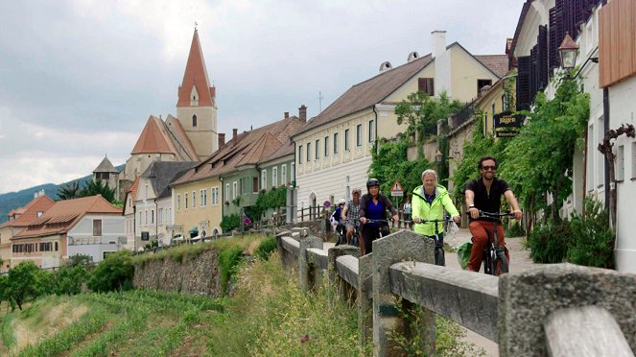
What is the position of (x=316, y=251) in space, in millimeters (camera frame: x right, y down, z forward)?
(-23, 866, 13609)

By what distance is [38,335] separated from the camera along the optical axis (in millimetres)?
41312

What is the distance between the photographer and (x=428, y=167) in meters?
49.6

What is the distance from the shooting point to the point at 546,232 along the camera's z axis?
23734 millimetres

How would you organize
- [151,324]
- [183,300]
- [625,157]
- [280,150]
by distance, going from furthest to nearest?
[280,150] → [183,300] → [151,324] → [625,157]

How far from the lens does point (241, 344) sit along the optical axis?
47.3ft

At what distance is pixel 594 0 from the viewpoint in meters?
25.1

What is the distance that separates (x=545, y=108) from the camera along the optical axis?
2638 centimetres

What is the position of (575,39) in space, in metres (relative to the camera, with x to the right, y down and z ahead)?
(6.12, -3.30, 27.44)

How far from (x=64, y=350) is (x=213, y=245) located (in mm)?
14947

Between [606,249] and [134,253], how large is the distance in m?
48.8

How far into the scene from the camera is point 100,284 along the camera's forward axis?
64500 millimetres

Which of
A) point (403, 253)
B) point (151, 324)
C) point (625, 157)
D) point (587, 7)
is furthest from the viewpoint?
point (151, 324)

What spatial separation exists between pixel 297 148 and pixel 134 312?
112 feet

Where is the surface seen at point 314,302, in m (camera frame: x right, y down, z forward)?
(-0.04, 1.26, 11.70)

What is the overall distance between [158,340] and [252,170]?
52317 mm

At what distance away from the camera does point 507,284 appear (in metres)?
3.20

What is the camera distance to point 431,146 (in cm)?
5019

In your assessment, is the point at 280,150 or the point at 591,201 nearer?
the point at 591,201

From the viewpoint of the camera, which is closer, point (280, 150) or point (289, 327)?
point (289, 327)

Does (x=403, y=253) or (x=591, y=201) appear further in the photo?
(x=591, y=201)

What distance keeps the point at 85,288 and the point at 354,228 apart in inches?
2102

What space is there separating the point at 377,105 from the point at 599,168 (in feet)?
115
